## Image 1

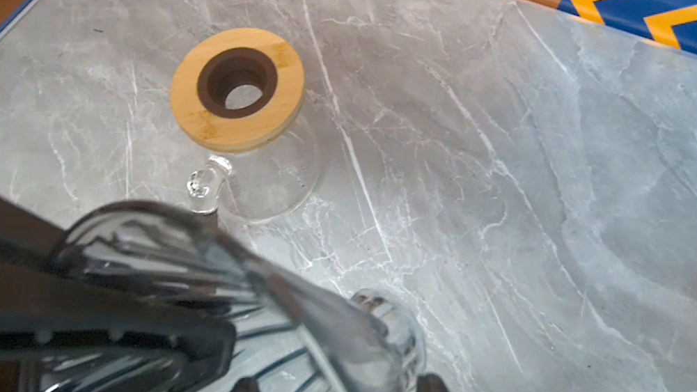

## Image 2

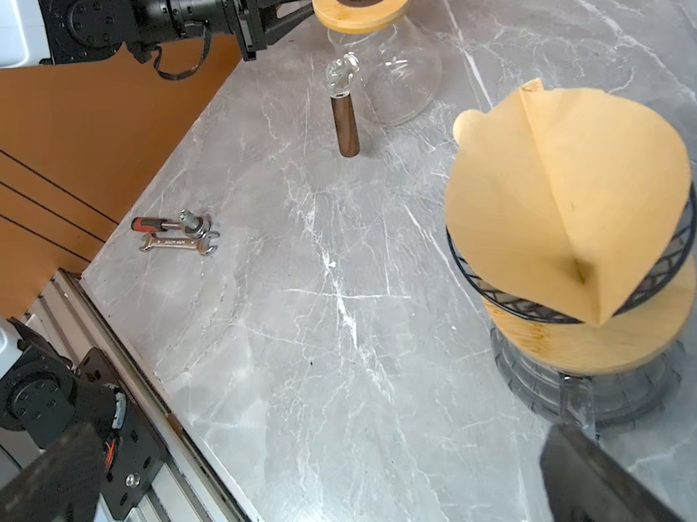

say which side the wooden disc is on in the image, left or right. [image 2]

right

